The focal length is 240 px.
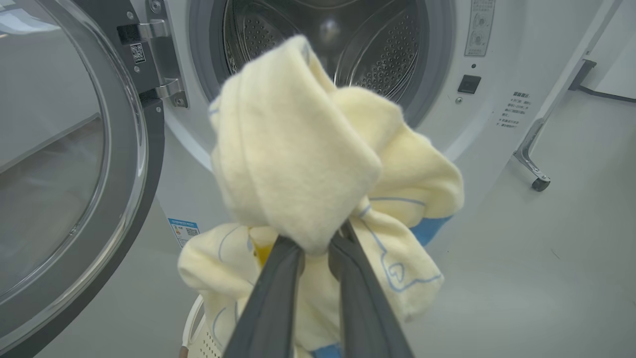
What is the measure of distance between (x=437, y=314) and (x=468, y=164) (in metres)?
0.370

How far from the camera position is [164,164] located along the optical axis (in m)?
0.416

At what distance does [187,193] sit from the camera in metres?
0.455

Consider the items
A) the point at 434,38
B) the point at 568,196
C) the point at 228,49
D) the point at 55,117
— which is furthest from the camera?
the point at 568,196

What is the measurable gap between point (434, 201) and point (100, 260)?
0.855 ft

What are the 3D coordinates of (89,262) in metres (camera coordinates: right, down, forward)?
(-0.195, 0.077, 0.202)

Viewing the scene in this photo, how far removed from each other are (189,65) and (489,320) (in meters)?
0.750

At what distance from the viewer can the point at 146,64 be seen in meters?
0.283

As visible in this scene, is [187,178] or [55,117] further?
[187,178]

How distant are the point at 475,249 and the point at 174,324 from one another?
29.99 inches

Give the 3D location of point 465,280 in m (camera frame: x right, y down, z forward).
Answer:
(0.369, 0.268, 0.600)

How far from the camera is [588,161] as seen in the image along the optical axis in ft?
3.813

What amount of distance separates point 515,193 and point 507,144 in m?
0.774

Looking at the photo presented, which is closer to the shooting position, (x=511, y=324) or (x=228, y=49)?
(x=228, y=49)

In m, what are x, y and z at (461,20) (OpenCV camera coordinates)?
(0.157, -0.167, 0.260)

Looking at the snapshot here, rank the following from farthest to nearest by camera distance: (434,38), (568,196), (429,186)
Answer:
(568,196), (434,38), (429,186)

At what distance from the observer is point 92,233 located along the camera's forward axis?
0.766 feet

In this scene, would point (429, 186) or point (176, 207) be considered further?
point (176, 207)

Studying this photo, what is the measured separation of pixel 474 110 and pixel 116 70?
40.7 cm

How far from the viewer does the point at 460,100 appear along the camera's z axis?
1.019 feet

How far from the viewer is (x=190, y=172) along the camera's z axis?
420 mm

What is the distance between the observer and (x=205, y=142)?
0.396 metres

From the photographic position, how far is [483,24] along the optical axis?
25.9cm
